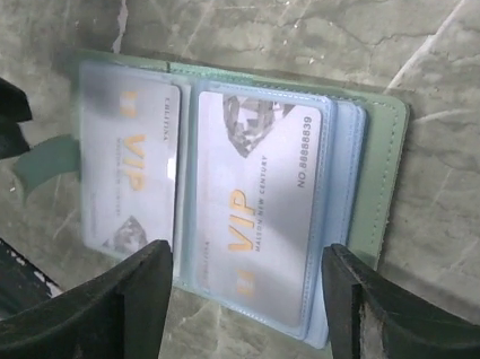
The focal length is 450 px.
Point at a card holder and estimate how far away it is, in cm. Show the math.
Location: (234, 206)
Edge pixels: (207, 297), (246, 73)
Span in the image = sqrt((246 - 207)**2 + (297 - 73)**2) = 227 px
Real span ~ 9.7 cm
Depth = focal length * real span / span in the image = 450 * 9.7 / 227 = 19.2 cm
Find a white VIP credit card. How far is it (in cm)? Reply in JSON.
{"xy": [259, 146], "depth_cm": 16.3}
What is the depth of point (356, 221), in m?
0.161
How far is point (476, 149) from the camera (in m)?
0.135
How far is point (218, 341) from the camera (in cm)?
21.4
